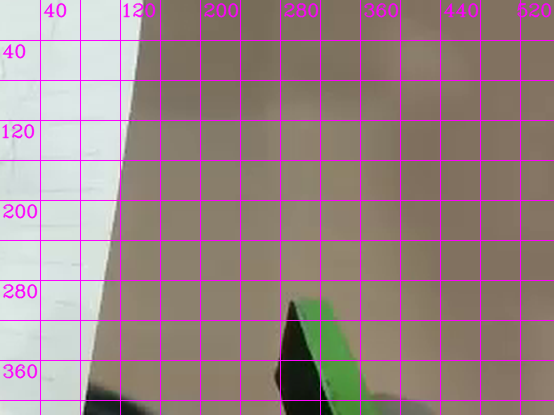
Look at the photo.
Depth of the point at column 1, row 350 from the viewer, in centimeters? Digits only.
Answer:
15.6
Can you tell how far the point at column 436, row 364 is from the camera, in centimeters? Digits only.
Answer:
43.5
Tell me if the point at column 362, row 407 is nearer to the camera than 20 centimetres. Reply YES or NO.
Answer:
YES
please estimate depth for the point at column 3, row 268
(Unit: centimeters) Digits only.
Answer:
16.1
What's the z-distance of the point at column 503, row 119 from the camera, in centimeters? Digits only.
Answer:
35.8
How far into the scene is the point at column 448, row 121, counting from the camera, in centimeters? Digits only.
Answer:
36.9
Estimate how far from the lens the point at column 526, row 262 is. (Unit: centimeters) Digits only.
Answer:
38.7
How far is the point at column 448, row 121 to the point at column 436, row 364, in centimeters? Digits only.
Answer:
15.1
